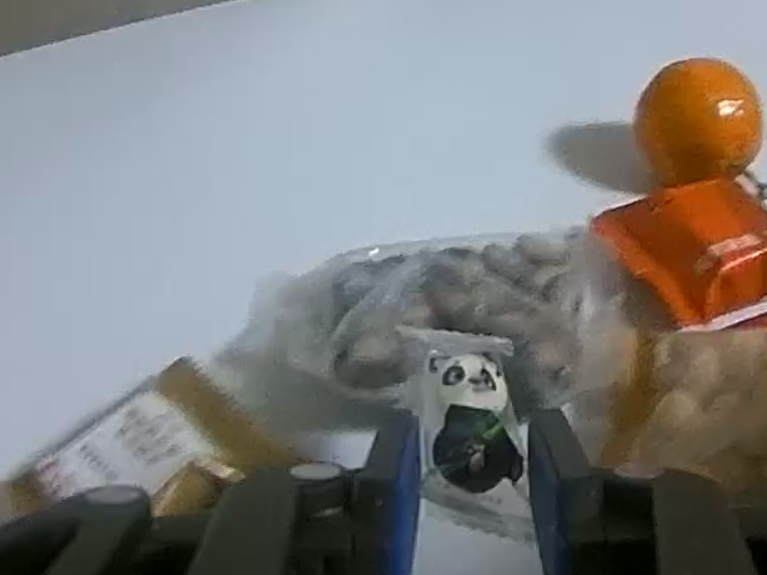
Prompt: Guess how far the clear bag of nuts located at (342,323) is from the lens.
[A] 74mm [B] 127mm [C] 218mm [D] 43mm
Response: C

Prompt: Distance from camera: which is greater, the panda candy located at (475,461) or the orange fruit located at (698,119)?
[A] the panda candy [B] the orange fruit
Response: B

